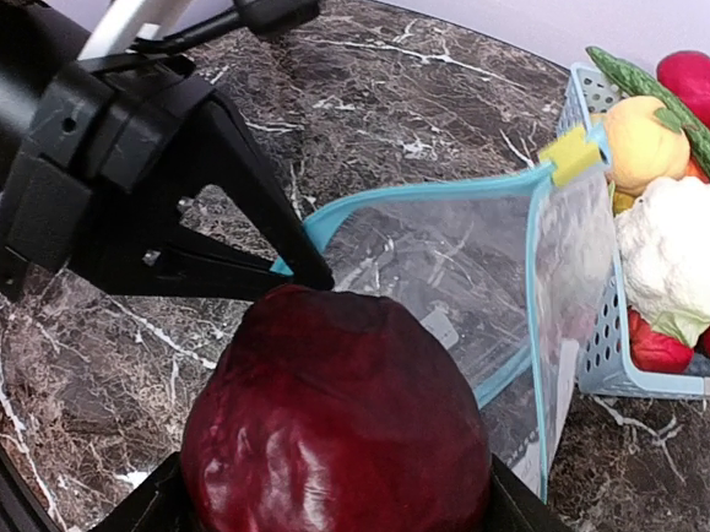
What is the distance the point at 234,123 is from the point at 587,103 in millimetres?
368

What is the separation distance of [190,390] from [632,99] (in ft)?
1.29

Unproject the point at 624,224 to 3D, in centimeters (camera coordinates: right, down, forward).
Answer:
(17.5, -2.6, 23.4)

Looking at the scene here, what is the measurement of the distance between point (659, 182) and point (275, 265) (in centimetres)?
24.5

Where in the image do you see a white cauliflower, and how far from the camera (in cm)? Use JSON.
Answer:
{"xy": [681, 253], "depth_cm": 18.7}

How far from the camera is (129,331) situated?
0.31 meters

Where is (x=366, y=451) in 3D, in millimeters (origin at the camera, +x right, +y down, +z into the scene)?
(2, 32, 67)

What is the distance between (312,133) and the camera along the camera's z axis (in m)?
0.40

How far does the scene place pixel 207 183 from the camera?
0.358ft

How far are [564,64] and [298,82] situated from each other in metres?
0.35

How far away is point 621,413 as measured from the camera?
0.26m

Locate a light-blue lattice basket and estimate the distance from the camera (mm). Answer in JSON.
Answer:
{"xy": [600, 362], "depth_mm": 241}

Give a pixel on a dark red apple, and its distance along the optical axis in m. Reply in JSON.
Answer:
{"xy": [339, 424], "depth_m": 0.069}

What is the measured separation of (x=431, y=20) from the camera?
50.0 centimetres

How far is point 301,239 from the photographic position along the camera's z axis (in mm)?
135

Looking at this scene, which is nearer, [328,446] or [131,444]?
[328,446]

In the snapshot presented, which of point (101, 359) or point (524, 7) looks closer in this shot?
point (101, 359)

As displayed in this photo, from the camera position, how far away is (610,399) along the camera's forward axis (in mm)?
269

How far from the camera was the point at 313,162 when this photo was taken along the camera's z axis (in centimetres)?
38.2

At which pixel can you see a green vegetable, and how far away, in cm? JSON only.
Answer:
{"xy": [676, 102], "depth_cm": 25.5}

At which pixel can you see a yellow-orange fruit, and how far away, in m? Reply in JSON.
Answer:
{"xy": [640, 142], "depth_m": 0.237}
